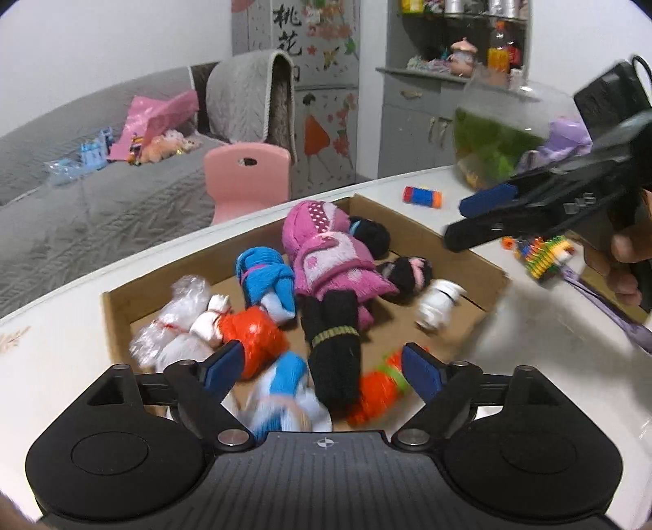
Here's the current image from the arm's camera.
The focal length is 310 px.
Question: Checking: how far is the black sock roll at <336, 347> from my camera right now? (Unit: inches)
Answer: 7.6in or so.

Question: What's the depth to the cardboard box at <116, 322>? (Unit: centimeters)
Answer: Somewhere near 21.7cm.

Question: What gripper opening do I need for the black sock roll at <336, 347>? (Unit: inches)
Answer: 1.4in, roughly.

